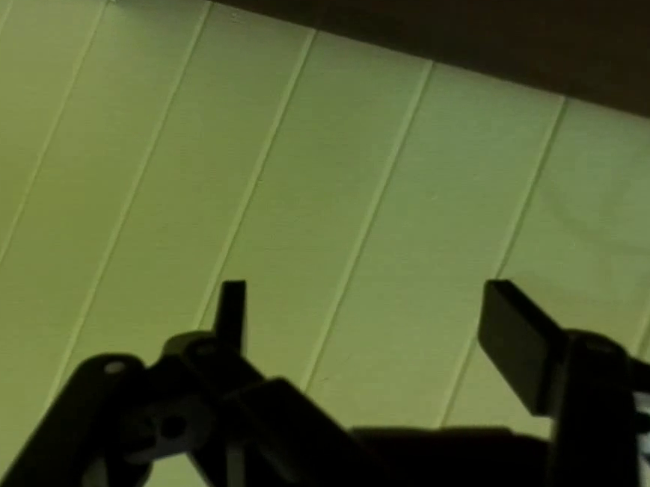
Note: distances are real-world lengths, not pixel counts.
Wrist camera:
Going straight from point <342, 299> to point <54, 60> covers 26.1 cm.
Relative to the camera, point <286, 48> sits at a depth of 35.0 cm.
The picture puts point <54, 60> at a depth of 36.9 cm.
Point <342, 299> has a depth from the camera of 33.4 cm.
In this image, the depth of point <556, 134> is roughly 33.7 cm.
The distance between the camera and point <574, 236> comes out to 33.1 cm.
Seen from the camera, point <419, 382> lies at a depth of 33.0 cm.
The distance between the camera and point <189, 22> comes out to 36.0 cm.
